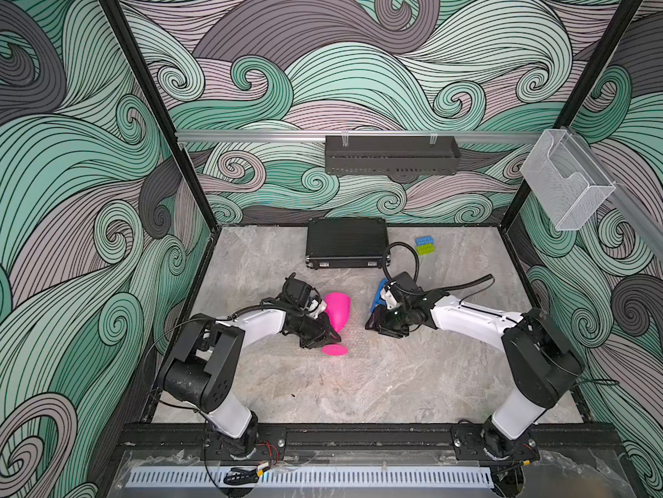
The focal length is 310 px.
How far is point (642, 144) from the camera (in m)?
0.70
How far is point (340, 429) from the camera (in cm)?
78.0
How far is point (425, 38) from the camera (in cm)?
78.8
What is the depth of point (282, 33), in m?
0.79
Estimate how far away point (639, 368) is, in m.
0.72
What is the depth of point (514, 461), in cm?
71.7
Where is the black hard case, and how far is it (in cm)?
(353, 237), 120.3 cm
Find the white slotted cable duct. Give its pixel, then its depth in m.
(267, 477), 0.711 m
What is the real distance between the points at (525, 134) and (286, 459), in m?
1.16
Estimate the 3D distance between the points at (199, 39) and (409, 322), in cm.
89.9
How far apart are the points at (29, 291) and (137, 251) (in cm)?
29.5
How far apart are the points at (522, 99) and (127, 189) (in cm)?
112.7
